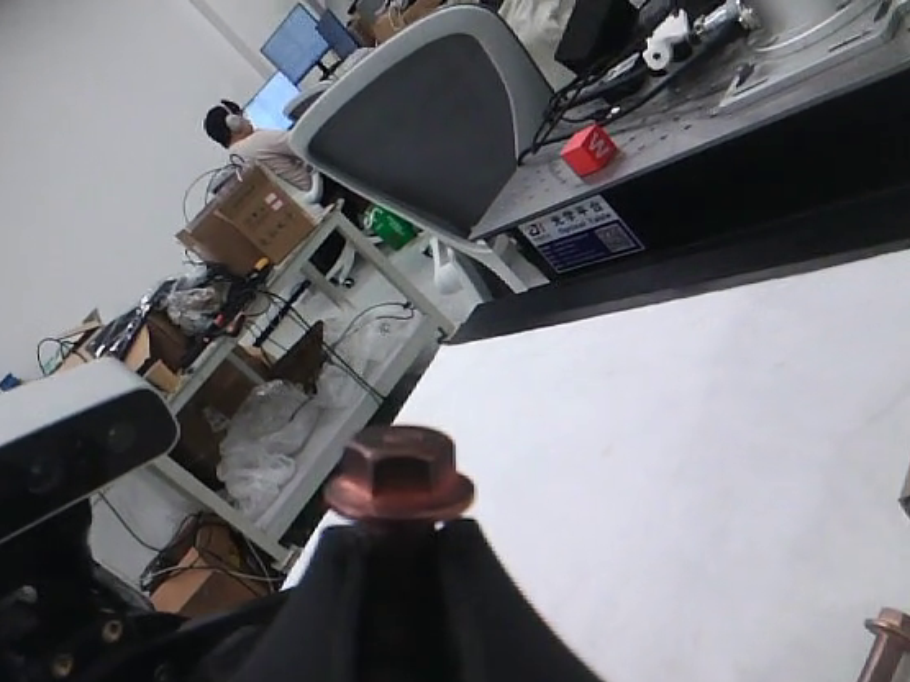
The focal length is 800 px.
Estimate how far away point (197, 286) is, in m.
2.158
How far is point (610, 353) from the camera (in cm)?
57.3
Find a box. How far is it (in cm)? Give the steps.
Location: (253, 220)
Edge pixels: (217, 260), (285, 192)
Apparent size = sqrt((285 - 217)**2 + (260 - 192)**2) = 96 px
Real size ~ 26.3 cm
Distance from the camera = focal length * real size / apparent size = 800 * 26.3 / 96 = 219.2 cm
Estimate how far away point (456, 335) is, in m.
0.804
